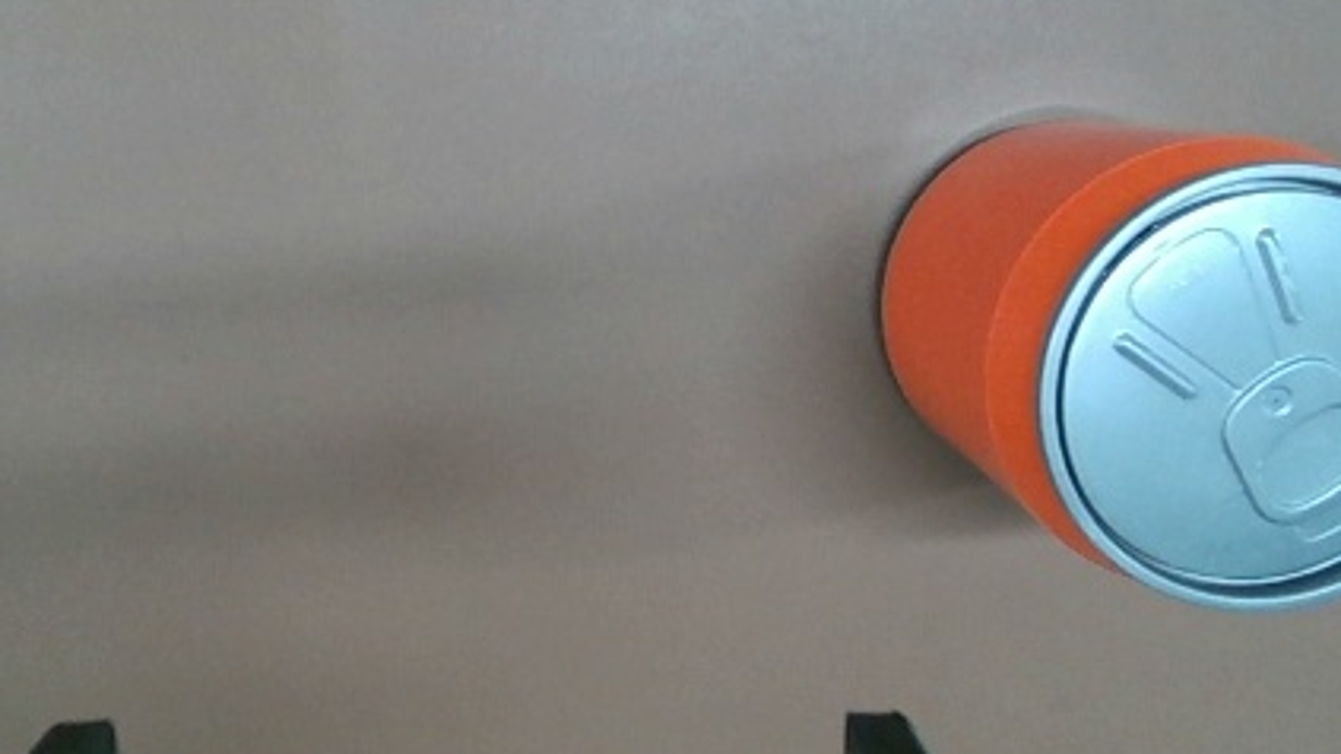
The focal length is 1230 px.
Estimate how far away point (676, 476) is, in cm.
65.4
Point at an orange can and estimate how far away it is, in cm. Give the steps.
Location: (1215, 353)
Endpoints: (1098, 558), (1280, 140)
Span in pixels = √((1280 - 1098)² + (558 - 140)²) = 456 px
Actual span ≈ 16.4 cm
Distance = focal length · actual span / span in pixels = 1230 · 16.4 / 456 = 44.2 cm
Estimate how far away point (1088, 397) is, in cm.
44.1
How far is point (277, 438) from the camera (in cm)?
65.4
